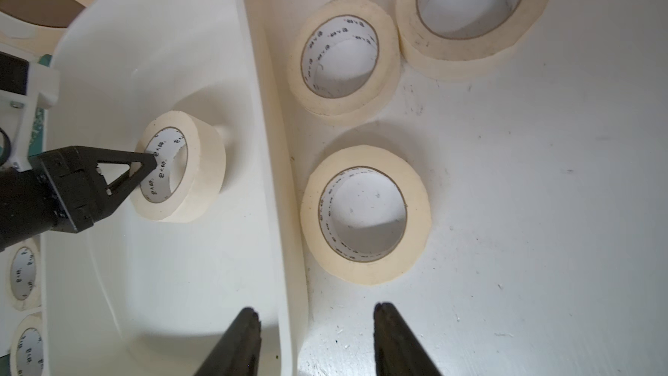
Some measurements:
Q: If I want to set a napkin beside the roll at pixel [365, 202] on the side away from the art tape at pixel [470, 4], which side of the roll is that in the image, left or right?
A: left
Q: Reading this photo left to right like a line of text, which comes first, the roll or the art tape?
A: the roll
